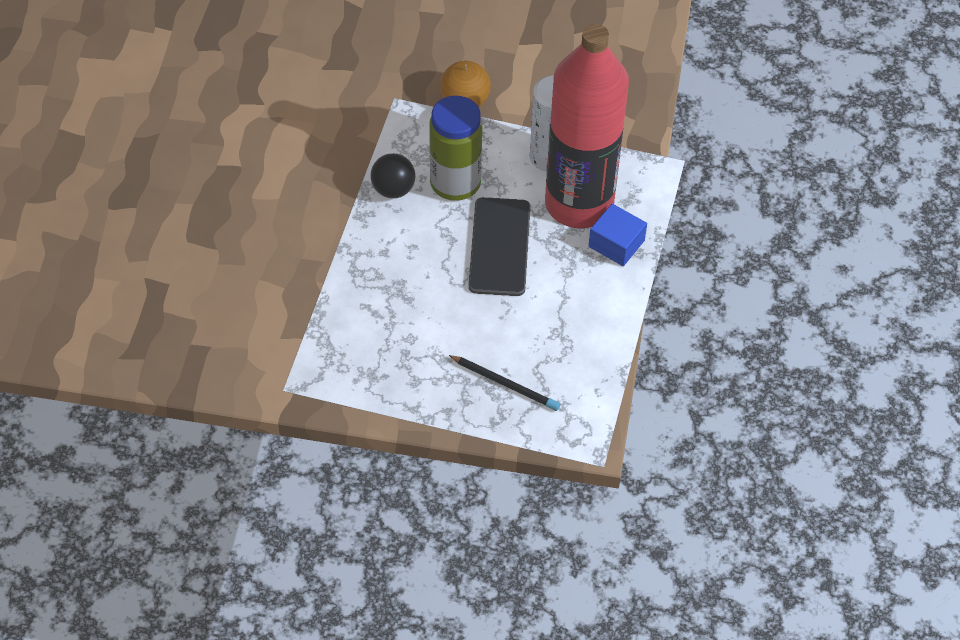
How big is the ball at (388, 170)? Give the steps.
Real span ≈ 5.6 cm
Edge pixels: (377, 159), (408, 191)
Span in pixels = √((408 − 377)² + (191 − 159)²) = 45 px
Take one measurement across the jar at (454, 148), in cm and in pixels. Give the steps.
Real span ≈ 6.2 cm
Edge pixels: (430, 148), (481, 148)
Span in pixels = 481 − 430 = 51 px
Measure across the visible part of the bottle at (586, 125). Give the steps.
Real span ≈ 8.6 cm
Edge pixels: (550, 123), (622, 128)
Span in pixels = √((622 − 550)² + (128 − 123)²) = 72 px
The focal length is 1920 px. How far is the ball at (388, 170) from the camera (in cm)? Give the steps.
Distance from the camera = focal length × real span / span in pixels = 1920 × 5.6 / 45 = 238.9 cm
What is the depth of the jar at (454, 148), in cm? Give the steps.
Distance from the camera = focal length × real span / span in pixels = 1920 × 6.2 / 51 = 233.4 cm
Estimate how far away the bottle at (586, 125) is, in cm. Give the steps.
Distance from the camera = focal length × real span / span in pixels = 1920 × 8.6 / 72 = 229.3 cm
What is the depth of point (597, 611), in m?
2.808
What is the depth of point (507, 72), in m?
2.550
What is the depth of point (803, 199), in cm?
323.5
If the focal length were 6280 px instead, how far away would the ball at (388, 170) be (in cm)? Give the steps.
Distance from the camera = focal length × real span / span in pixels = 6280 × 5.6 / 45 = 781.5 cm
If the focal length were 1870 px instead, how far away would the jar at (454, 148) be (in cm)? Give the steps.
Distance from the camera = focal length × real span / span in pixels = 1870 × 6.2 / 51 = 227.3 cm
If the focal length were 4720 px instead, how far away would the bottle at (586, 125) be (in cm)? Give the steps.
Distance from the camera = focal length × real span / span in pixels = 4720 × 8.6 / 72 = 563.8 cm
